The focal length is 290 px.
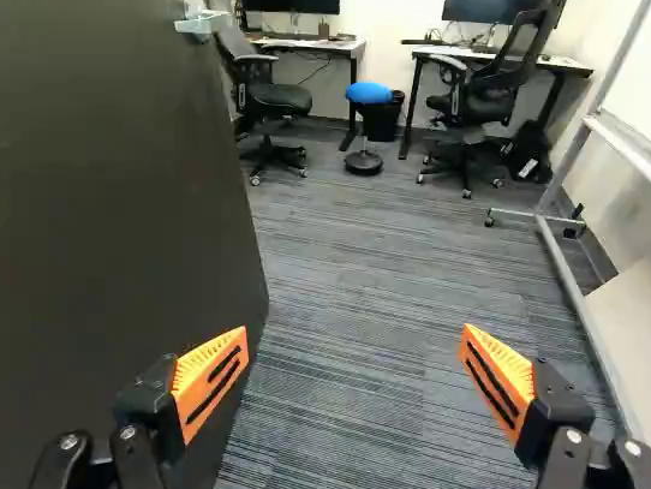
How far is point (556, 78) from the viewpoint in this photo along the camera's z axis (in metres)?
2.254

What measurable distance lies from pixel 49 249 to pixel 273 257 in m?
1.234

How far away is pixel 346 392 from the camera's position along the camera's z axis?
1.000 meters

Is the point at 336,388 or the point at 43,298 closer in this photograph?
the point at 43,298

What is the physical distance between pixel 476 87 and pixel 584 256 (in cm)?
118.1

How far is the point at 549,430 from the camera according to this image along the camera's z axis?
9.7cm

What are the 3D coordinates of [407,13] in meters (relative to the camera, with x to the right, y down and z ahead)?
(0.675, -1.870, 2.440)

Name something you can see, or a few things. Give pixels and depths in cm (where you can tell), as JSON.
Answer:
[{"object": "dark striped carpet", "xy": [348, 233], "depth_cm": 173.8}, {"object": "door", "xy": [85, 208], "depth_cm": 39.3}, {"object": "black bin", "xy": [381, 123]}, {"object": "silver handle", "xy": [198, 22], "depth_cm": 58.4}, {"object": "blue seat", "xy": [369, 94], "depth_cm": 197.5}]

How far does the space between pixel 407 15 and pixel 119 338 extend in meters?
3.000

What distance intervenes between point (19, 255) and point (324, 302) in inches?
43.11

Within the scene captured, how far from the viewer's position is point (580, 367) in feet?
3.393

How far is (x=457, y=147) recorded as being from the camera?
8.354 ft

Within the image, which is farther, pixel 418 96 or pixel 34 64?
pixel 418 96

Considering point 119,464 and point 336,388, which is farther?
point 336,388

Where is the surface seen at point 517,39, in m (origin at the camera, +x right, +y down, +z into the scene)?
(1.033, -1.106, 1.553)

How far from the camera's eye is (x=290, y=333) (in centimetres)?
120.0

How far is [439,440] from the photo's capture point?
2.836 feet

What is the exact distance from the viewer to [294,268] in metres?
1.513
